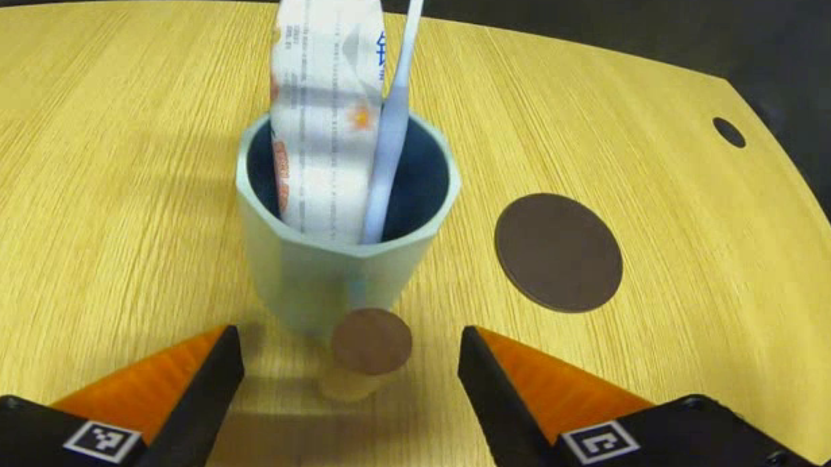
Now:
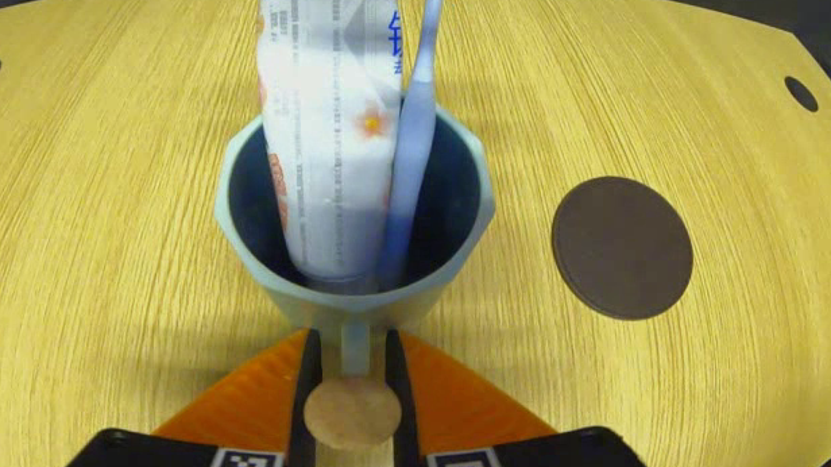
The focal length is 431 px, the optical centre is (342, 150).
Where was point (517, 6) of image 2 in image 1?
[467, 48]
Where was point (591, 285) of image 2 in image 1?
[532, 282]
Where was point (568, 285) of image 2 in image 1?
[511, 281]
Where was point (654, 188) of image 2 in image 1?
[586, 205]
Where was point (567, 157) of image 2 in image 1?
[507, 175]
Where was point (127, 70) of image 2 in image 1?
[111, 77]
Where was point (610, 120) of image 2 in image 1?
[546, 148]
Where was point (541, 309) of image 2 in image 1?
[488, 300]
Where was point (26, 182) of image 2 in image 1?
[6, 171]
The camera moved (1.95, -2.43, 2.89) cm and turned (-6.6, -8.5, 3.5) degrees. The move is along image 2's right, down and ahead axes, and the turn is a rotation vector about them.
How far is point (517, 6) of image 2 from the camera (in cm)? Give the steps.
Match in image 1: (467, 48)
Lens distortion: too large to triangulate
Estimated depth ≈ 32.6 cm
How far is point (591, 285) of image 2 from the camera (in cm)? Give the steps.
Match in image 1: (532, 282)
Lens distortion: too large to triangulate
Estimated depth ≈ 18.0 cm
